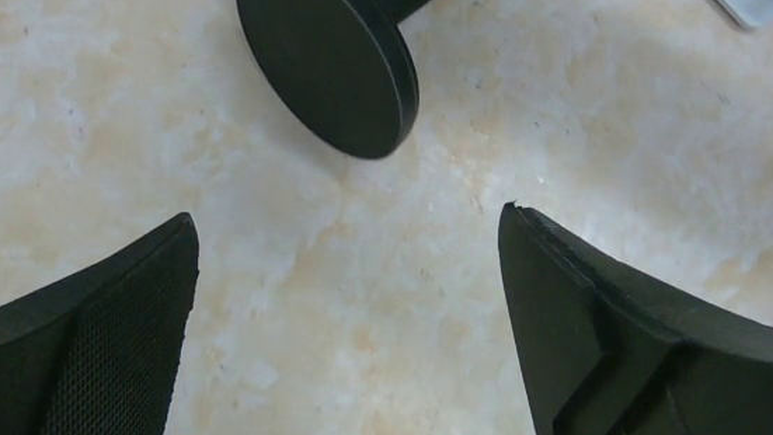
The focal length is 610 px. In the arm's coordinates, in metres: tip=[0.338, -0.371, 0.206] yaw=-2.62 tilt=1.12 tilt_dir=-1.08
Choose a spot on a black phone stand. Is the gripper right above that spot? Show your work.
Black phone stand: pixel (327, 45)
Going straight down, the gripper lands at: (333, 264)
Offset right in the picture ≈ -0.006 m
Offset up in the picture ≈ 0.091 m
Picture right, in the arm's axes = (cos(yaw), sin(yaw)) = (cos(-2.62), sin(-2.62)) = (-0.867, -0.498)
Picture up, in the arm's axes = (-sin(yaw), cos(yaw)) = (0.498, -0.867)
Move = offset right × picture right + offset up × picture up = -0.006 × (-0.867, -0.498) + 0.091 × (0.498, -0.867) = (0.051, -0.076) m
Target = tip + move = (0.338, -0.371) + (0.051, -0.076) = (0.389, -0.447) m
Length of the move = √(0.051² + (-0.076)²) = 0.092 m
Lined up (within 0.02 m)? 0.092 ≥ 0.02, so no
